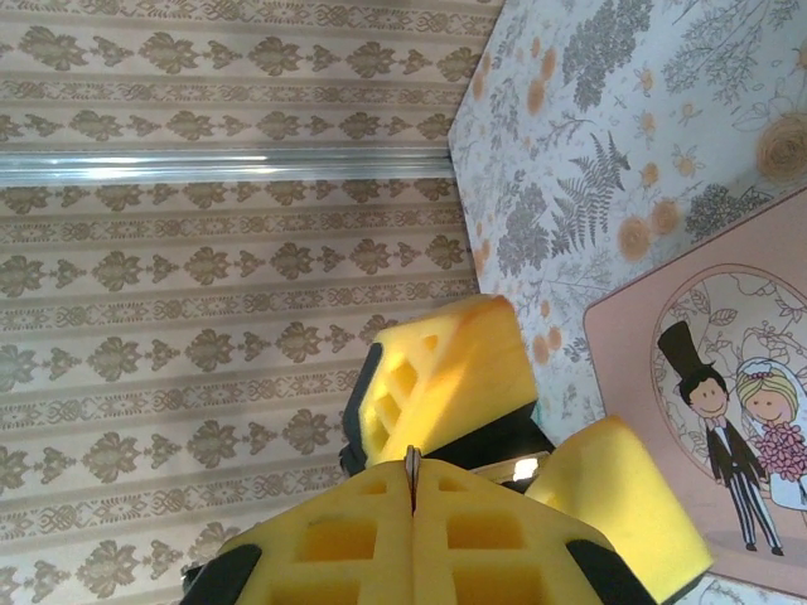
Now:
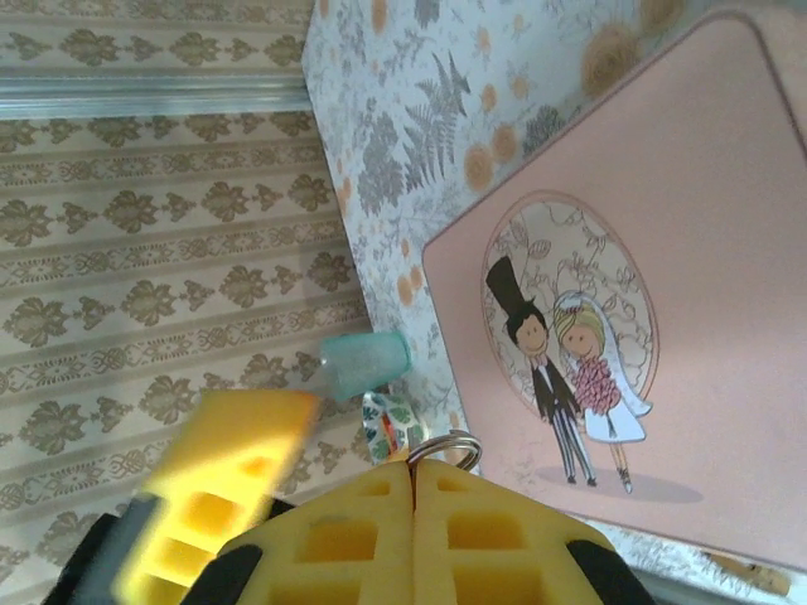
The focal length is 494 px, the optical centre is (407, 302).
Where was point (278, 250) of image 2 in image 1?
[413, 303]
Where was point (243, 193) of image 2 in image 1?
[387, 249]
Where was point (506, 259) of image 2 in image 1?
[682, 323]
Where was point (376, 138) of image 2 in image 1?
[522, 205]
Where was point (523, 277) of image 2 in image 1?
[702, 342]
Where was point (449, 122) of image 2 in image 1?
[604, 195]
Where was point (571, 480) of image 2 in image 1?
[751, 547]
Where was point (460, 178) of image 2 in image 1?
[613, 246]
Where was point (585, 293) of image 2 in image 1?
[776, 360]
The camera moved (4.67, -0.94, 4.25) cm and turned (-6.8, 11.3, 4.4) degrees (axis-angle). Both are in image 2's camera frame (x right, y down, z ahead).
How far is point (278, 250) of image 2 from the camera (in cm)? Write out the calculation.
Match in image 1: (413, 303)
Lens distortion: small
Without the rotation = (413, 303) rotated by (6.8, -11.3, -4.4) degrees = (312, 247)
Shift in x = 312 − 278 = 34 px
Pixels from centre = 312 − 407 = -95 px
Depth = (focal length × move right − pixels from centre × move ahead) / shift = (494 × 4.67 − (-95) × 4.25) / 34 = (2306.98 − (-403.75)) / 34 = 2710.73 / 34 = 79.7 cm
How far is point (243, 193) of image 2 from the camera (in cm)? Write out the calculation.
Match in image 1: (387, 249)
Lens distortion: small
Without the rotation = (387, 249) rotated by (6.8, -11.3, -4.4) degrees = (279, 192)
Shift in x = 279 − 243 = 36 px
Pixels from centre = 279 − 407 = -128 px
Depth = (focal length × move right − pixels from centre × move ahead) / shift = (494 × 4.67 − (-128) × 4.25) / 36 = (2306.98 − (-544)) / 36 = 2850.98 / 36 = 79.2 cm
